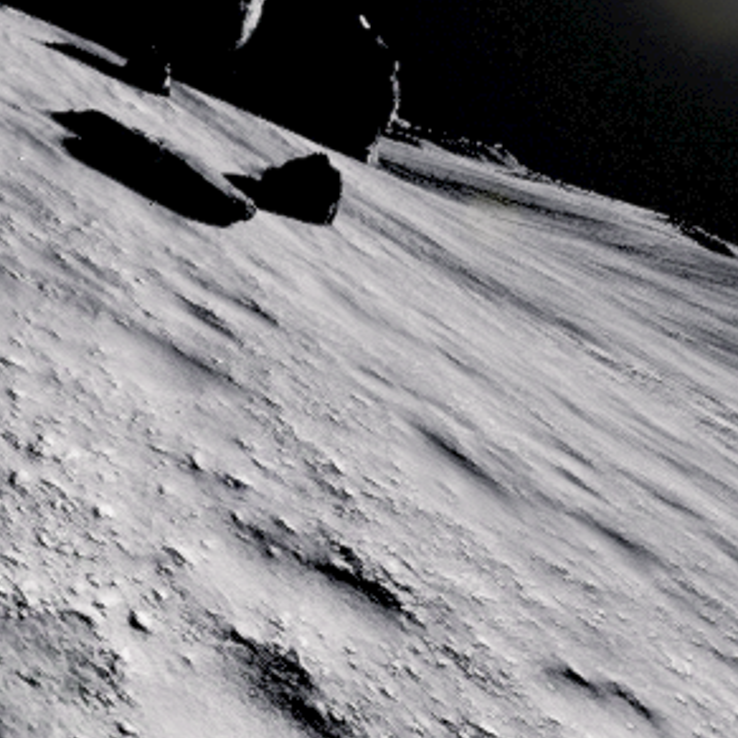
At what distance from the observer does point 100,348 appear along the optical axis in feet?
16.6

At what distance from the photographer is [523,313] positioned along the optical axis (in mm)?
21453

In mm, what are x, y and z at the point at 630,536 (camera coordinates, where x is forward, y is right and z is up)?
(7628, 2458, -1553)

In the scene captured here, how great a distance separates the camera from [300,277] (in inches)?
412

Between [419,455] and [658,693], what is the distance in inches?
97.8

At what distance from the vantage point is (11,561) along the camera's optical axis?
297 centimetres

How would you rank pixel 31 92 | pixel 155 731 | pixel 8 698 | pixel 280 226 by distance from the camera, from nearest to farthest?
pixel 8 698
pixel 155 731
pixel 31 92
pixel 280 226

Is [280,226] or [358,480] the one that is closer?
[358,480]

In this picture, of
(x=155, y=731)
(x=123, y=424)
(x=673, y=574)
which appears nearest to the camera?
(x=155, y=731)

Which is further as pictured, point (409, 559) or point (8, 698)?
point (409, 559)

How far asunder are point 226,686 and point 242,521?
3.90 ft

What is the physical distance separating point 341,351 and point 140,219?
256 centimetres

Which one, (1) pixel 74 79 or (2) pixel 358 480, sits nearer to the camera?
(2) pixel 358 480

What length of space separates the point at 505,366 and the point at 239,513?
893 cm

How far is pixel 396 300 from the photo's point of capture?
42.0 ft

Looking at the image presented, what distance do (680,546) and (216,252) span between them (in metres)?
5.85

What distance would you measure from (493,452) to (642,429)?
7201mm

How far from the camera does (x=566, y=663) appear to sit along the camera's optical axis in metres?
4.65

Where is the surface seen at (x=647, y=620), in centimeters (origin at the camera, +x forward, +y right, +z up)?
(592, 203, -180)

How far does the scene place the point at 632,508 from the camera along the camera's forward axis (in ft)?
28.2

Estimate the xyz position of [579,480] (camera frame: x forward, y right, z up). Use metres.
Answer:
(8.53, 2.22, -1.15)

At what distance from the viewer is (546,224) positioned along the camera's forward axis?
75588mm

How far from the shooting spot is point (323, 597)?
3.87 metres
